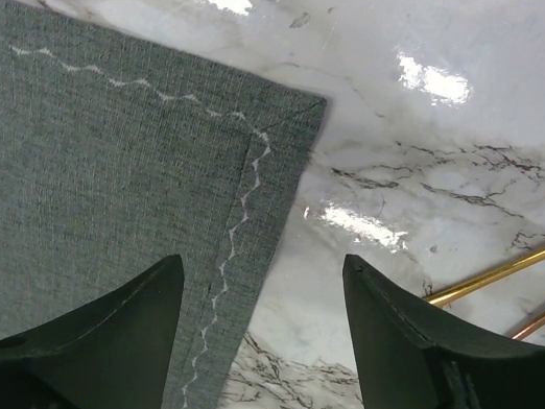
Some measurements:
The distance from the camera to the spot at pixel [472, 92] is 16.3 cm.
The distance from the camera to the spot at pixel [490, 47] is 15.6 cm.
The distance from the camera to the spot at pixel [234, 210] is 20.1 cm.
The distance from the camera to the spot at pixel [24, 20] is 17.8 cm.
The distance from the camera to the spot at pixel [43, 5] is 17.5 cm.
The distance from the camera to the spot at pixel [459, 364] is 5.3 cm.
